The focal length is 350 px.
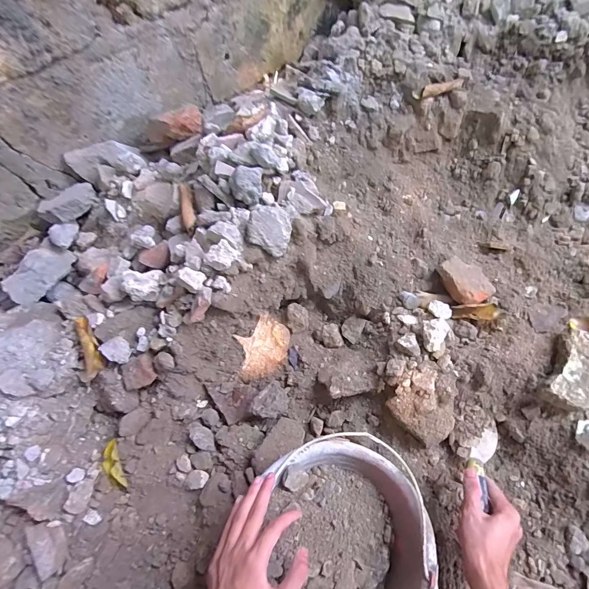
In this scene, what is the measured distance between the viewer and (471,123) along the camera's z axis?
2.224 feet

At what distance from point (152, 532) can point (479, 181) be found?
862 mm

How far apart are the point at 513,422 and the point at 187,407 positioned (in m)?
0.558

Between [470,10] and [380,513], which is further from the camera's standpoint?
[470,10]

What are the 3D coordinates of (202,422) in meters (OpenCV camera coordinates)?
(-0.159, 0.234, 0.641)

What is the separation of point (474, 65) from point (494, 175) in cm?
23.9

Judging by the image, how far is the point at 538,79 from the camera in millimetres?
689

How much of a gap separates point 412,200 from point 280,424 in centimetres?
48.1

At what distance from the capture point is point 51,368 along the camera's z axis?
1.948 ft

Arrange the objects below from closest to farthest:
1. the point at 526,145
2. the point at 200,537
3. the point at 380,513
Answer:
the point at 380,513, the point at 200,537, the point at 526,145

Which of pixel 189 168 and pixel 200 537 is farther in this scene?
pixel 189 168

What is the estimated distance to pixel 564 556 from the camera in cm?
42.2

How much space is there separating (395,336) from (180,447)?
420 millimetres

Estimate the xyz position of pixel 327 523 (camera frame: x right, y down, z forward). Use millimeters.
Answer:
(46, 305, 441)

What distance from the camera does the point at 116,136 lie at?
2.577ft

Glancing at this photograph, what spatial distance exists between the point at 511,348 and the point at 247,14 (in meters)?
0.823

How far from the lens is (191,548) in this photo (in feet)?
1.836

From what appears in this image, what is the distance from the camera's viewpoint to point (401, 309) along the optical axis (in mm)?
610

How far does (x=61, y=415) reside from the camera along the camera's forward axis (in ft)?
1.982

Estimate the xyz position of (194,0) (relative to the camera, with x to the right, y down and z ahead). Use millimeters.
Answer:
(-172, -525, 713)

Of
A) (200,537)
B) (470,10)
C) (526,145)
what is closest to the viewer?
(200,537)

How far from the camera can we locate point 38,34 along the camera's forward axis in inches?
24.40
